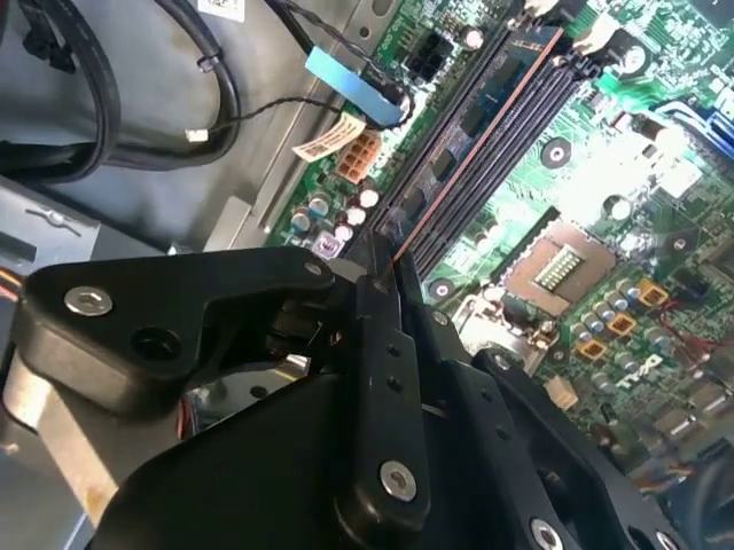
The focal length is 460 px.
**What's the camera depth reading for the surface at x=304, y=446?
a: 7.1 centimetres b: 13.5 centimetres**
a

**What's the camera depth reading for the ram located at x=476, y=103?
a: 33.3 centimetres b: 16.1 centimetres**
b

**What's the camera depth reading for the surface at x=489, y=290?
a: 20.7 centimetres b: 44.5 centimetres**
a

**What's the camera depth reading for the surface at x=516, y=342?
a: 149.1 centimetres b: 78.6 centimetres c: 41.4 centimetres d: 21.8 centimetres**
d

